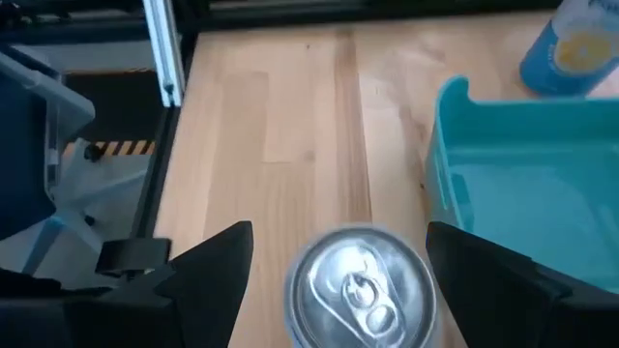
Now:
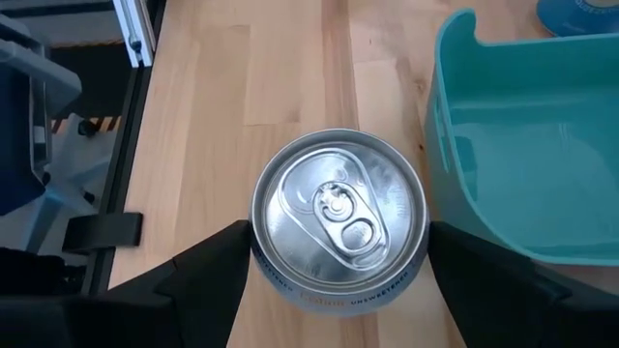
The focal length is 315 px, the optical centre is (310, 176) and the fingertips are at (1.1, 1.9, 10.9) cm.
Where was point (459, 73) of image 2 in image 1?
[456, 124]
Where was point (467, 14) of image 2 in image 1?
[461, 79]
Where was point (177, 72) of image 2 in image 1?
[204, 112]
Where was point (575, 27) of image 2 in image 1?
[551, 86]
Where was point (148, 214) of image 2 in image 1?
[176, 240]
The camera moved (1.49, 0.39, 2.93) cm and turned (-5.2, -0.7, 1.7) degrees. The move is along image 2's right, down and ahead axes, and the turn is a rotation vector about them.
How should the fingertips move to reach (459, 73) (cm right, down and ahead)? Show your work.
Same point in image 1: (456, 124)
Lens distortion: small, but the parallax is too slight for a reliable depth
Estimated depth ~ 21.8 cm
Right of the camera ~ 10.5 cm
Down from the camera ~ -7.2 cm
From the fingertips = (right, down, depth) - fingertips = (10.5, -7.2, 21.8) - (1.1, 1.9, 10.9) = (9.4, -9.1, 10.9) cm
Between the fingers? no
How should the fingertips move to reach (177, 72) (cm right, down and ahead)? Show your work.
Same point in image 1: (204, 112)
Lens distortion: small
Without the rotation = (204, 112) rotated by (5.2, 0.7, -1.7) degrees = (204, 85)
Parallax in x = 204 - 177 = 27 px
Pixels from centre = 204 - 310 = -106 px
Depth = (focal length * move right - pixels from centre * move ahead) / parallax = (315 * 1.49 - (-106) * 2.93) / 27 = (469.35 - (-310.58)) / 27 = 779.93 / 27 = 28.9 cm
Right of the camera = (x - centre x) * depth / focal length = (177 - 310) * 28.9 / 315 = -12.2 cm
Down from the camera = (y - centre y) * depth / focal length = (72 - 176) * 28.9 / 315 = -9.5 cm
From the fingertips = (right, down, depth) - fingertips = (-12.2, -9.5, 28.9) - (1.1, 1.9, 10.9) = (-13.3, -11.4, 18.0) cm
Between the fingers? no
